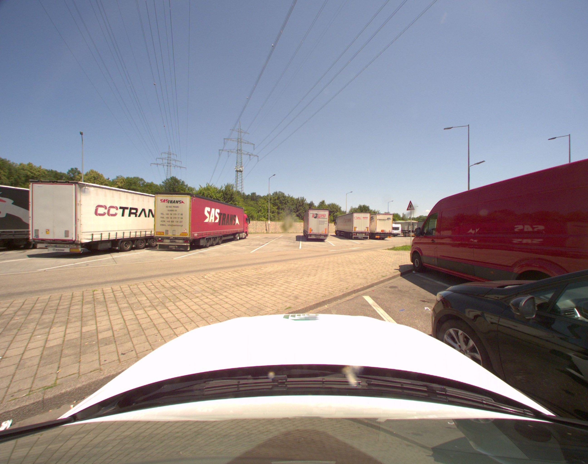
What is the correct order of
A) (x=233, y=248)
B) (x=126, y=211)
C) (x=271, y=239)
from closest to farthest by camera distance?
1. (x=126, y=211)
2. (x=233, y=248)
3. (x=271, y=239)

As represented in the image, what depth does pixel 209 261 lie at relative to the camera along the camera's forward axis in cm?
1110

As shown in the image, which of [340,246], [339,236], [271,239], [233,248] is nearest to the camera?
[233,248]

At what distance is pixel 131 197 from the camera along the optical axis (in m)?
14.9

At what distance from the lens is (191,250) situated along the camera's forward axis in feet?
53.4

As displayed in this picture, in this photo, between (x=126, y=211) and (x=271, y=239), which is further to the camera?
(x=271, y=239)

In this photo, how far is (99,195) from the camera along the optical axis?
41.1 ft

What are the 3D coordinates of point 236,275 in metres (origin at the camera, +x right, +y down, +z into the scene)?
(-1.88, 1.37, 6.76)

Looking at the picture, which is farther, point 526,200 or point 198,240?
point 198,240

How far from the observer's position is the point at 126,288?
525cm

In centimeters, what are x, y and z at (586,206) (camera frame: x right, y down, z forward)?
(399, -34, 304)

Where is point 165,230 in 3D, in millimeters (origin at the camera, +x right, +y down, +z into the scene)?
(-9080, -5, 15060)

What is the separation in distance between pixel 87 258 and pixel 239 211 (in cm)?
1560

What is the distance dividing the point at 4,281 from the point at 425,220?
13.5 metres

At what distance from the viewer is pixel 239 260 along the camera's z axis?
37.1ft

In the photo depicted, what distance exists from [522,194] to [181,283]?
769 centimetres

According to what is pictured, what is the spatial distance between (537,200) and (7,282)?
1334cm

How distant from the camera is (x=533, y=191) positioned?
3.81 m

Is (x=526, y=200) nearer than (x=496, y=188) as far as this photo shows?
Yes

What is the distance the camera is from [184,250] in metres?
15.9

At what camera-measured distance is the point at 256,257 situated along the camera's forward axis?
41.2 feet

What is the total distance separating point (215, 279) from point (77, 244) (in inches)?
425

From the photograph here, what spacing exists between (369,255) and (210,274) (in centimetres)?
845
